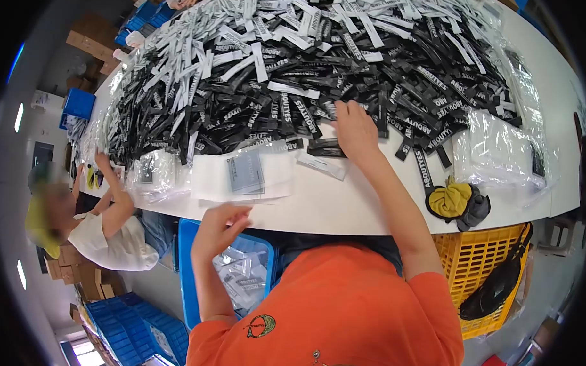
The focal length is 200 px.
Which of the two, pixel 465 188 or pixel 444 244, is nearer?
pixel 465 188

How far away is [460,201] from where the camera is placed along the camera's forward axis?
31.2cm

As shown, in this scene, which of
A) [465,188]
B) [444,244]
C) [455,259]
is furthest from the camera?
[444,244]

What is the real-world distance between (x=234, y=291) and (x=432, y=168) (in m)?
0.84

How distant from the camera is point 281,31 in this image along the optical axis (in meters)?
0.40

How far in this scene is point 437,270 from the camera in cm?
26.3

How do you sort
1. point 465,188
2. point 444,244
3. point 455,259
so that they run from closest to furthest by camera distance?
point 465,188 < point 455,259 < point 444,244

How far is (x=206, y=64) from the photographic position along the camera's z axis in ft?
1.44

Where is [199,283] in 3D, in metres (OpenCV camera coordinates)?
(-0.194, 0.207, 0.334)

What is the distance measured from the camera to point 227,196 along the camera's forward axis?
49.8cm

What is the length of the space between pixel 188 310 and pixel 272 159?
0.81m

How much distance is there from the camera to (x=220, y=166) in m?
0.51

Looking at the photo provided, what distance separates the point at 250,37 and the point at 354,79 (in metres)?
0.30

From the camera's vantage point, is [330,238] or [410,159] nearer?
[410,159]

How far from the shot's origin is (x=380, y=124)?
0.39 metres

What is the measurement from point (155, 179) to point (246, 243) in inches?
16.34

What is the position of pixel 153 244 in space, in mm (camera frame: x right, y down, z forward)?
(-684, 306, 754)

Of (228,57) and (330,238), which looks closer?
(228,57)

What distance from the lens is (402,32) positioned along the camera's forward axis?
29.8cm

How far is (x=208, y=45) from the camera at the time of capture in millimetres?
444

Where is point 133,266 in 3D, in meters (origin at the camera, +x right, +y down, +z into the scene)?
(-0.759, 0.400, 0.640)

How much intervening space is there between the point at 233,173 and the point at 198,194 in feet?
0.40

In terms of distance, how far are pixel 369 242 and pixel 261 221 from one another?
11.91 inches
